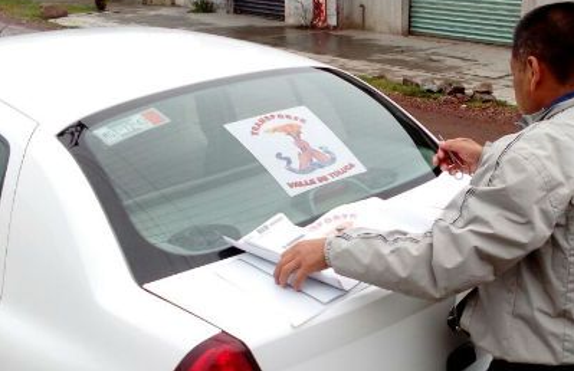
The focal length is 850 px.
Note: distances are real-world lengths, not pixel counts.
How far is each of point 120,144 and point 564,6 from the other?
1.35 meters

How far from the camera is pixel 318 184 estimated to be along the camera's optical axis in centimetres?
276

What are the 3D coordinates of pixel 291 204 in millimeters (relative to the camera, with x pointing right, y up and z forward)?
(14, -61, 2666)

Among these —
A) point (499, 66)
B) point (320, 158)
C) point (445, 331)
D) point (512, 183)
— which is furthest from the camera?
point (499, 66)

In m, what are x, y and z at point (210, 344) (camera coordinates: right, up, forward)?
(-0.18, -0.38, 2.02)

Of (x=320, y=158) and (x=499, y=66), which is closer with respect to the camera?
(x=320, y=158)

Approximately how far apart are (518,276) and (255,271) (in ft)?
2.29

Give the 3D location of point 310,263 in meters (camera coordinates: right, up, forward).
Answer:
(0.06, -0.20, 2.17)

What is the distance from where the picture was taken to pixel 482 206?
6.58 feet

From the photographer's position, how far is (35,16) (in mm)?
19280

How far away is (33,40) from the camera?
346 cm

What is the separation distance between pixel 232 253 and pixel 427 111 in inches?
295

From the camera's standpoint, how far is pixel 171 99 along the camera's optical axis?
110 inches

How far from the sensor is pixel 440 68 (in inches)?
480

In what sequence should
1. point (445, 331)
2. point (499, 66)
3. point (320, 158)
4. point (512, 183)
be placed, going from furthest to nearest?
point (499, 66) > point (320, 158) > point (445, 331) > point (512, 183)

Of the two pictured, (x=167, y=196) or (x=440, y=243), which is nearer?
(x=440, y=243)

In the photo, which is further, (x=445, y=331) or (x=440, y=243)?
(x=445, y=331)

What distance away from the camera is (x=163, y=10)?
19.7 m

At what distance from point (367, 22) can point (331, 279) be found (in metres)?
14.2

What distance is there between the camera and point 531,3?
13.2 m

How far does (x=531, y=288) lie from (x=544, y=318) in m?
0.08

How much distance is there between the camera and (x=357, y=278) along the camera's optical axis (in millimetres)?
2122

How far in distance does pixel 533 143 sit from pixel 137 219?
1110mm
